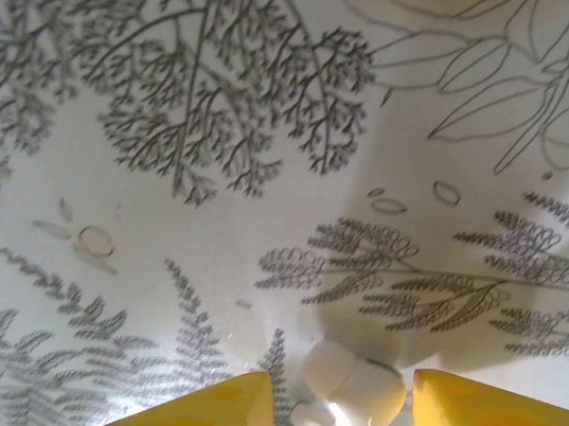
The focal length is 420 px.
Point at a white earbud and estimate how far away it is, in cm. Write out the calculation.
Position in the image: (353, 397)
Opposite edges: (305, 382), (393, 420)
Size in the image = √((393 − 305)² + (420 − 382)²) = 96 px
Physical size ≈ 2.2 cm
Depth = focal length × physical size ÷ size in the image = 420 × 2.2 ÷ 96 = 9.6 cm
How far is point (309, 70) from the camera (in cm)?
6.4
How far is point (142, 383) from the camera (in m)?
0.110
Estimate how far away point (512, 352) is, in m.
0.088
